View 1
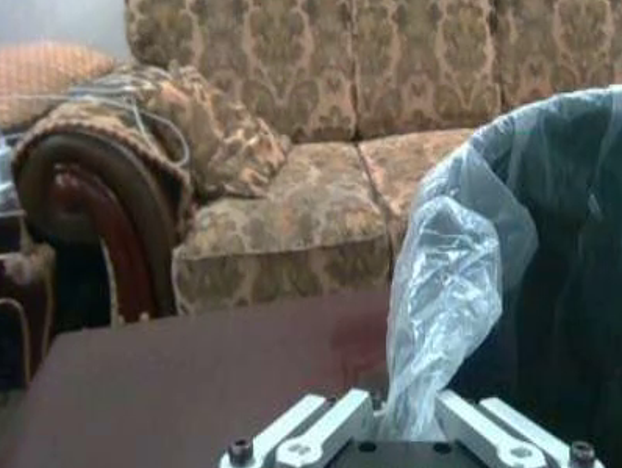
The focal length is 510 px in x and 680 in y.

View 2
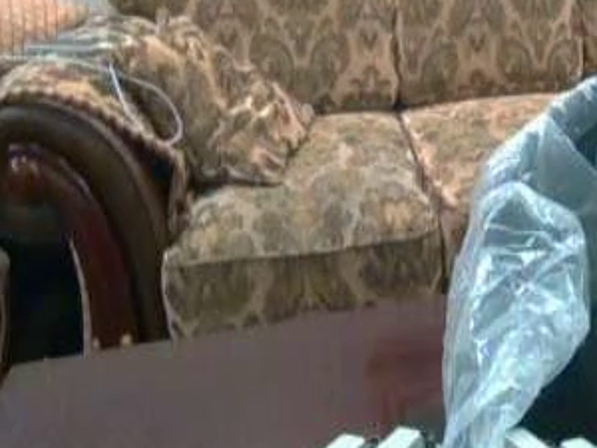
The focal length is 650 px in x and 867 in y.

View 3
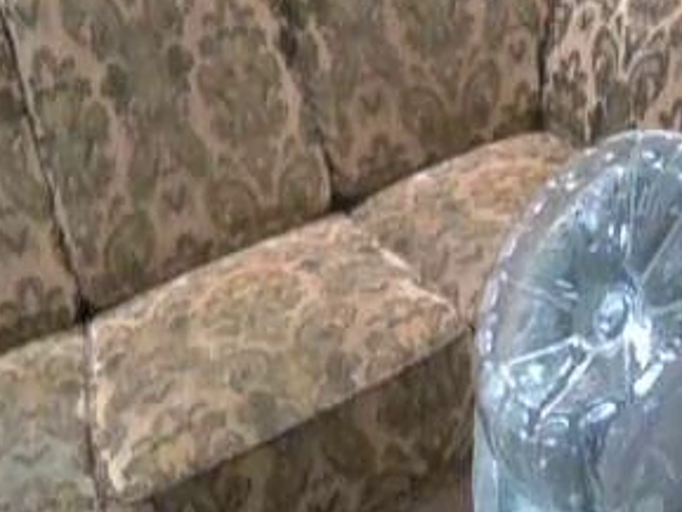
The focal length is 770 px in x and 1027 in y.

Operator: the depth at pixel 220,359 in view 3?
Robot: 1.22 metres.
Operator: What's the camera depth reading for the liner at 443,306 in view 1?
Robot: 0.19 metres.
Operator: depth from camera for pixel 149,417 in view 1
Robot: 0.70 metres.
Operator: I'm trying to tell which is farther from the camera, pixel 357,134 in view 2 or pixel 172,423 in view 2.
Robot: Pixel 357,134 in view 2.
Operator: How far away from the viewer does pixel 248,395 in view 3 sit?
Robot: 1.13 metres.
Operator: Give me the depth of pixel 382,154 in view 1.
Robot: 1.60 metres.
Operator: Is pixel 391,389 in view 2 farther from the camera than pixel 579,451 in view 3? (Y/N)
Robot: Y.
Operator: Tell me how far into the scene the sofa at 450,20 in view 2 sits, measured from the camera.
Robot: 1.70 metres.
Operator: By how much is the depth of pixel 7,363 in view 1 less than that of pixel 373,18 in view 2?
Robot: 0.26 metres.
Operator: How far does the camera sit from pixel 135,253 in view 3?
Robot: 1.59 metres.
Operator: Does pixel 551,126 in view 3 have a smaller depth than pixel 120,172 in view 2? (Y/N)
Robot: N.
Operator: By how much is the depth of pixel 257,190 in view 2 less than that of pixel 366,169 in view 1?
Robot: 0.20 metres.
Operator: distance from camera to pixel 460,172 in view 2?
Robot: 1.30 metres.
